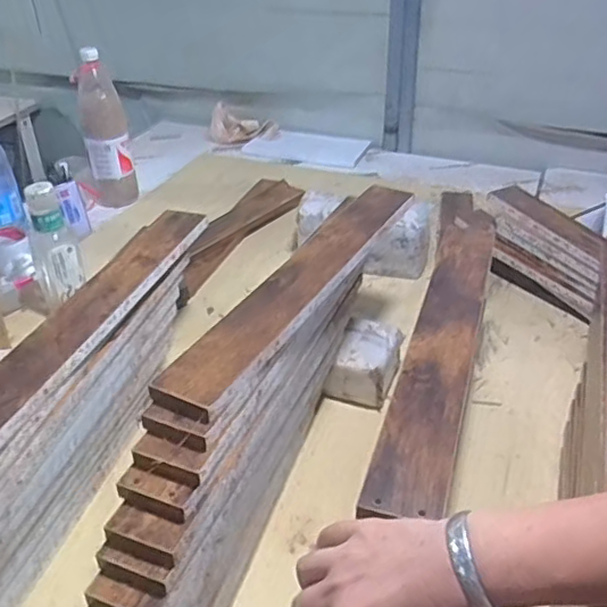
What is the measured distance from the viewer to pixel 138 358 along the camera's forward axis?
0.75 meters

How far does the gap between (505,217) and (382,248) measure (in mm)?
212

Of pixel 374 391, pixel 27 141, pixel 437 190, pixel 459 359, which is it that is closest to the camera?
pixel 459 359

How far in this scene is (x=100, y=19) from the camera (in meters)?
1.82

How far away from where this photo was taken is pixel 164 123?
6.034 ft

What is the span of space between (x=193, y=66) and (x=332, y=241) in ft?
4.53

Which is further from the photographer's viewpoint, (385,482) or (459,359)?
(459,359)

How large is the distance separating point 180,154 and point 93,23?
0.52m

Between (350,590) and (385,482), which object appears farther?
(385,482)

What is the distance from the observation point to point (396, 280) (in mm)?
1076

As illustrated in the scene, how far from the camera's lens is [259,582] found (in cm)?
61.7

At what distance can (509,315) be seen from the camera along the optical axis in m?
1.01

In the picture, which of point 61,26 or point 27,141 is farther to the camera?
point 27,141

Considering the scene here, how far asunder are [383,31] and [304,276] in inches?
42.40

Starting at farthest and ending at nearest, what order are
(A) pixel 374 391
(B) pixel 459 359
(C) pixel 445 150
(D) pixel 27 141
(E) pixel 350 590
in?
(D) pixel 27 141 → (C) pixel 445 150 → (A) pixel 374 391 → (B) pixel 459 359 → (E) pixel 350 590

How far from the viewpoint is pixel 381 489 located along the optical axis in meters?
0.47

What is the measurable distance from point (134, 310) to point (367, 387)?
0.30 metres

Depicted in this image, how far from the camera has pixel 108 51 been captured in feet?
6.27

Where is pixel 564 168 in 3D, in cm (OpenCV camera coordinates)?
(63.7, -32.9, 156.0)

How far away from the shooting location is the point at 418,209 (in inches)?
43.11

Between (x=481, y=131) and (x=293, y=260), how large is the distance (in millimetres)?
1084

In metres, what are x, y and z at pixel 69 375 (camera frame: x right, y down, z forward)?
(-0.222, 0.069, 0.606)

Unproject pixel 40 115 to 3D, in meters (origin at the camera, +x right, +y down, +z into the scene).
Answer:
(-0.846, -0.605, 2.054)
